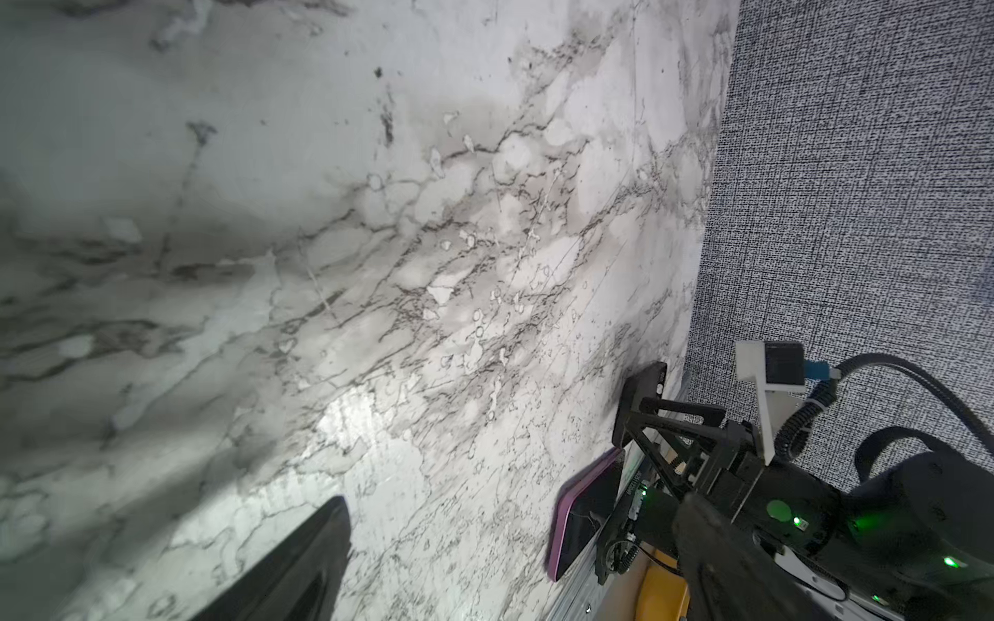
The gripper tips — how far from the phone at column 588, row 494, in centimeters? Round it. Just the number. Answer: 24
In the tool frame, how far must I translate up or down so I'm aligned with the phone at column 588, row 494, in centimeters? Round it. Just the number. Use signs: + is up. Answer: -18
